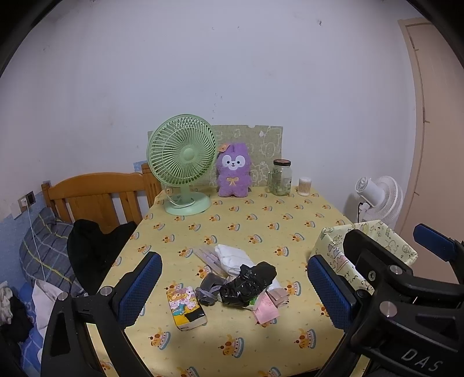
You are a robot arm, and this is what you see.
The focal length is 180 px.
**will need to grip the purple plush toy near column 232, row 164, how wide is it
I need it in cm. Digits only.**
12.6

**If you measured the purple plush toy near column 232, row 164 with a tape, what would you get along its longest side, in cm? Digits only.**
21.9

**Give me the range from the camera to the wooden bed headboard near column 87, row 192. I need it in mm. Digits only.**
736

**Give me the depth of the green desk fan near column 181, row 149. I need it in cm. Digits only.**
45.3

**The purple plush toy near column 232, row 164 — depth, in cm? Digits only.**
68.9

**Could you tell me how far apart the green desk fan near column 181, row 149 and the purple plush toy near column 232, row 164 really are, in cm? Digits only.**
27.2

